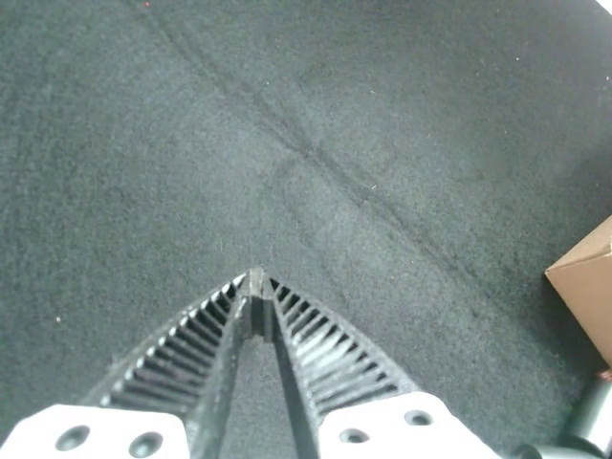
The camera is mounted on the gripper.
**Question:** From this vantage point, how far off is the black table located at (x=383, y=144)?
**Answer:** approximately 0.212 meters

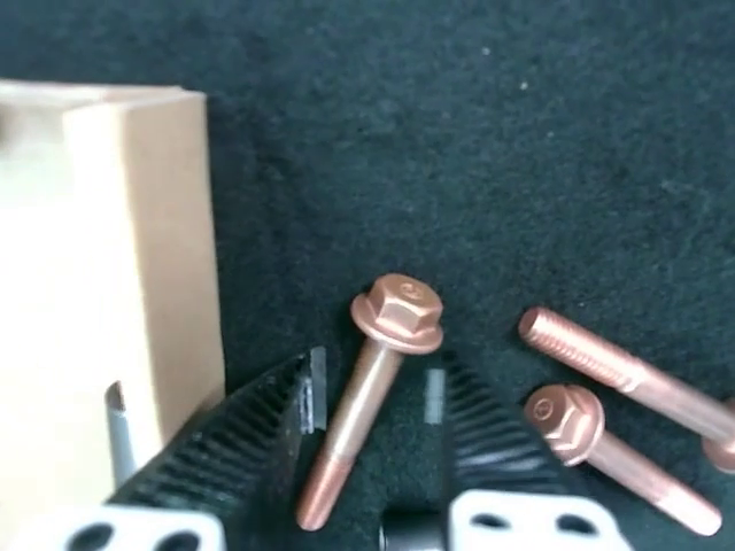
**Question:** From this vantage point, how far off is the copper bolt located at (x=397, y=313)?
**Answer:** approximately 0.115 meters

